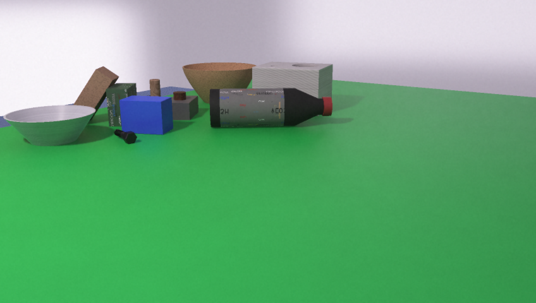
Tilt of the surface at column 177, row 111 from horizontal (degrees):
90
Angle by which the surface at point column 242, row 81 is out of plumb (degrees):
27
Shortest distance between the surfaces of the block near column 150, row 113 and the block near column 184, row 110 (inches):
2
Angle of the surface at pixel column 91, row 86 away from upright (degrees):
0
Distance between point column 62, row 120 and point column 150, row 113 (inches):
5
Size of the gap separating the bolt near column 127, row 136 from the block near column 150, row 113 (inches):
1
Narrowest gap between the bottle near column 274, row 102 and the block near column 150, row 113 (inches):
2
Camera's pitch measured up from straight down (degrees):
74
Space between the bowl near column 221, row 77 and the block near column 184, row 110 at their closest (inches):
2
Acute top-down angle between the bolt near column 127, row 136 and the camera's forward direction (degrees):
41
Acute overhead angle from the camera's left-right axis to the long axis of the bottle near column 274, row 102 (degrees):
4
